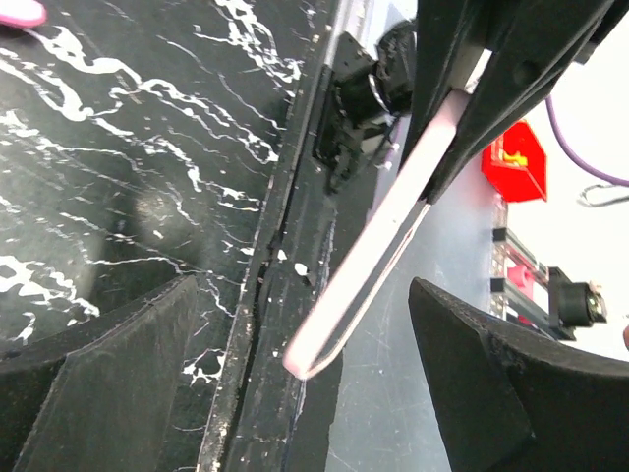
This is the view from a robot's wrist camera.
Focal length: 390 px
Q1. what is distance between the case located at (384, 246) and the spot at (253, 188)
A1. Roughly 23.9 centimetres.

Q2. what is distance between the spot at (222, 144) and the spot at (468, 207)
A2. Roughly 51.6 centimetres.

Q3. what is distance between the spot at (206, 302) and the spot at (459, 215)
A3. Roughly 51.3 centimetres.

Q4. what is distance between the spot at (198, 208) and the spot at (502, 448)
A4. Roughly 29.7 centimetres.

